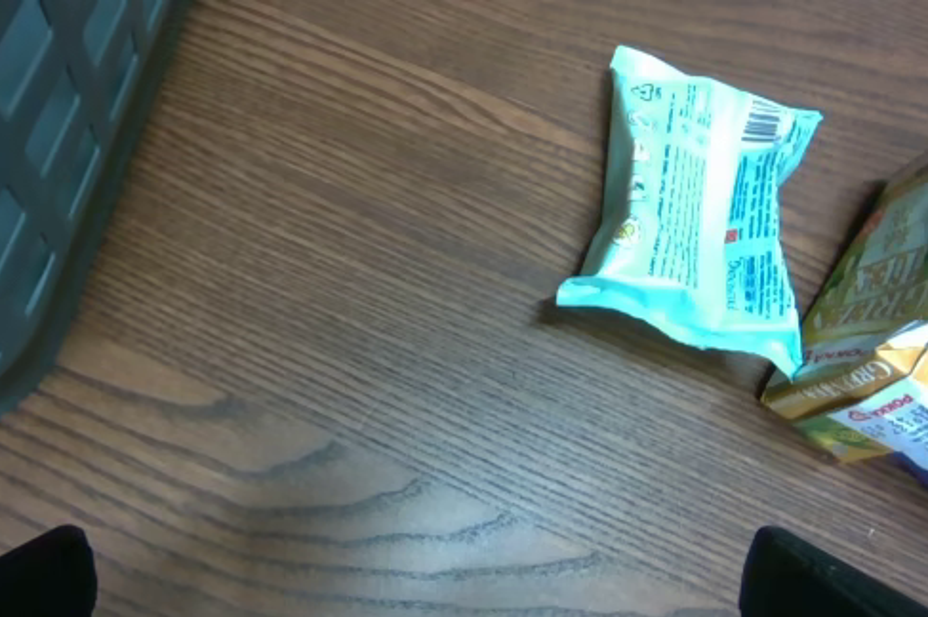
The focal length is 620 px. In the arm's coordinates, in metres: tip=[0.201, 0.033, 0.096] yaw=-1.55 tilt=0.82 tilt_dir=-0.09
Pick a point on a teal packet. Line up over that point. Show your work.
Teal packet: at (707, 143)
Spot straight below the gripper: (366, 569)
Error right in the picture: about 0.124 m
Error up in the picture: about 0.152 m
Picture right, in the arm's axes = (cos(yaw), sin(yaw)) = (cos(-1.55), sin(-1.55)) = (0.021, -1.000)
Picture up, in the arm's axes = (-sin(yaw), cos(yaw)) = (1.000, 0.021)
Move = error right * picture right + error up * picture up = 0.124 * (0.021, -1.000) + 0.152 * (1.000, 0.021) = (0.155, -0.121) m
Goal = tip + move = (0.201, 0.033) + (0.155, -0.121) = (0.356, -0.088) m
Length of the move = sqrt(0.155^2 + (-0.121)^2) = 0.197 m
Lined up already (within 0.02 m)? 0.197 >= 0.02, so no
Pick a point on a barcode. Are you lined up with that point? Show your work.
Barcode: at (763, 122)
Spot straight below the gripper: (366, 569)
Error right in the picture: about 0.149 m
Error up in the picture: about 0.165 m
Picture right, in the arm's axes = (cos(yaw), sin(yaw)) = (cos(-1.55), sin(-1.55)) = (0.021, -1.000)
Picture up, in the arm's axes = (-sin(yaw), cos(yaw)) = (1.000, 0.021)
Move = error right * picture right + error up * picture up = 0.149 * (0.021, -1.000) + 0.165 * (1.000, 0.021) = (0.168, -0.146) m
Goal = tip + move = (0.201, 0.033) + (0.168, -0.146) = (0.369, -0.113) m
Length of the move = sqrt(0.168^2 + (-0.146)^2) = 0.223 m
Lined up (within 0.02 m)? 0.223 >= 0.02, so no
